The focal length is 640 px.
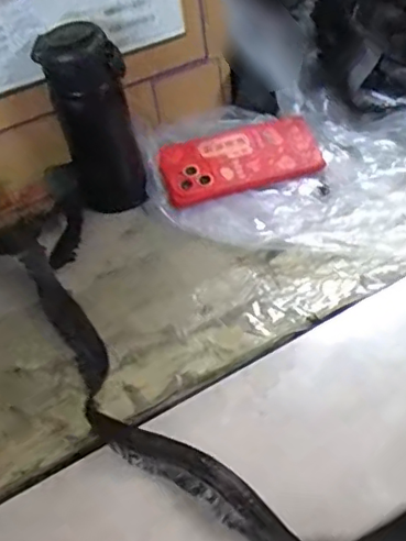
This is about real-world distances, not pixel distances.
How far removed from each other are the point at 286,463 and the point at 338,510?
1.88 inches

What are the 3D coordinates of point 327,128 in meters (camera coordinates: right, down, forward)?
(0.136, -0.152, 0.696)

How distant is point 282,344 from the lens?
50.2cm

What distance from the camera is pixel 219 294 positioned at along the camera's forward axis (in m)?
0.564

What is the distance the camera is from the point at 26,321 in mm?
572

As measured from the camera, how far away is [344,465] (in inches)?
16.45

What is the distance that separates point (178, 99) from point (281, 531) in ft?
1.564

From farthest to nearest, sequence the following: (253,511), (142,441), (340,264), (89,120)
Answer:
(89,120) → (340,264) → (142,441) → (253,511)

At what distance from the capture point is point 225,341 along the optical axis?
0.522 meters

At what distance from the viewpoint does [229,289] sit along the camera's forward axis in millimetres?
567

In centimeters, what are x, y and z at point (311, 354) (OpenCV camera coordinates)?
(8.5, 6.6, 48.8)

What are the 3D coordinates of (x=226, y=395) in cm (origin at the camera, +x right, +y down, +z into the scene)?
(1.8, 9.3, 47.0)

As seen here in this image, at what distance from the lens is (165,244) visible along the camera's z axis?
620mm

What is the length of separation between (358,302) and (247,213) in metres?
0.152

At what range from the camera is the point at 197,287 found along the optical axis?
573mm

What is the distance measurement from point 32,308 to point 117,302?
7.3cm

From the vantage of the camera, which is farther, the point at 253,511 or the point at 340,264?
the point at 340,264

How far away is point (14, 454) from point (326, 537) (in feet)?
0.762

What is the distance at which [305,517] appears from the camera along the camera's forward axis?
15.57 inches

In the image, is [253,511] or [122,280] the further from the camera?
[122,280]

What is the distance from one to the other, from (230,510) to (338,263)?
0.850 ft

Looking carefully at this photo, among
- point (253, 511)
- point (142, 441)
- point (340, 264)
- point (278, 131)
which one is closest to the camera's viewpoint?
point (253, 511)
